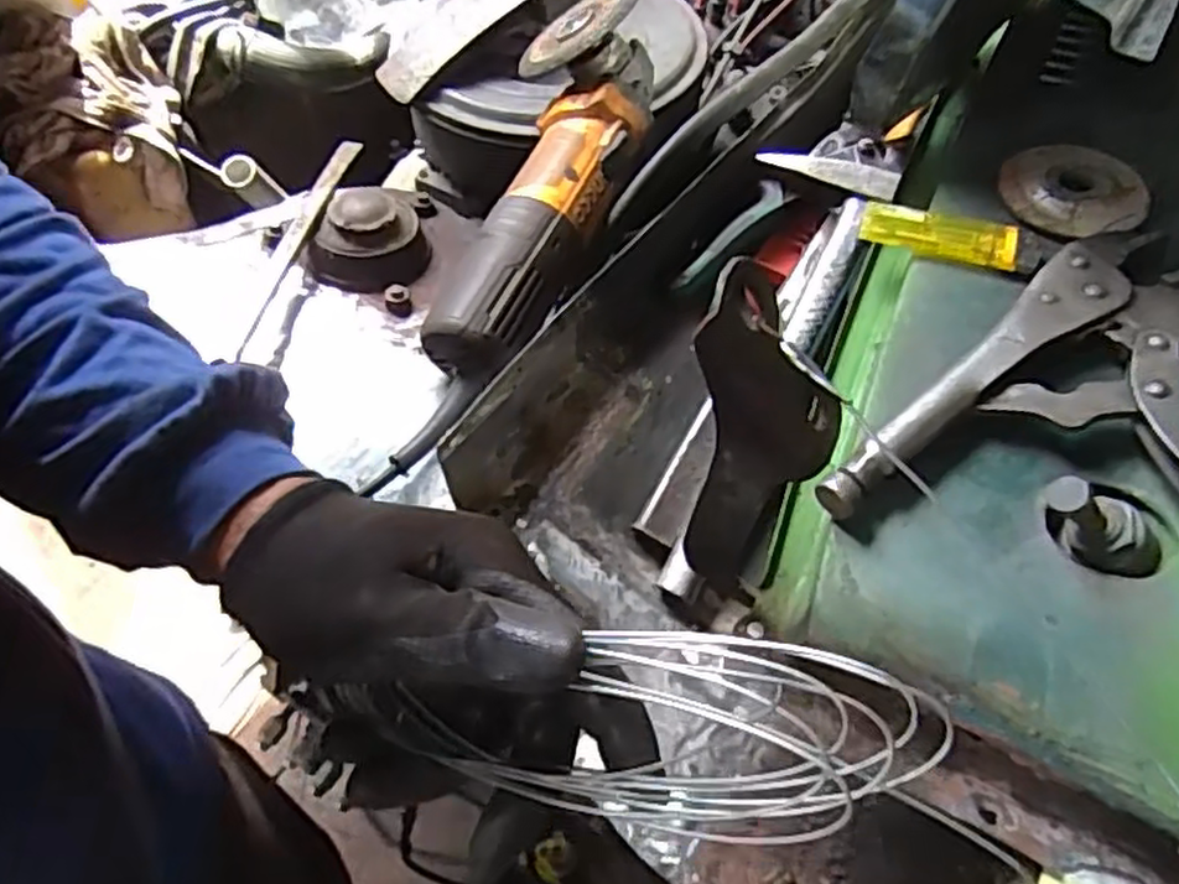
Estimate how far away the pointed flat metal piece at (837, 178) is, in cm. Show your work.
Edges: (755, 160), (898, 187)
Actual size ≈ 8.9 cm
Size in the image = √((898 - 755)² + (187 - 160)²) = 146 px
Focal length ≈ 860 px
Distance from the camera = focal length · actual size / size in the image = 860 · 8.9 / 146 = 52.4 cm
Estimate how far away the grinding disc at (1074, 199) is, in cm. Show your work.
Edges: (1002, 201), (1144, 181)
Actual size ≈ 7.1 cm
Size in the image = √((1144 - 1002)² + (201 - 181)²) = 143 px
Distance from the camera = focal length · actual size / size in the image = 860 · 7.1 / 143 = 42.7 cm
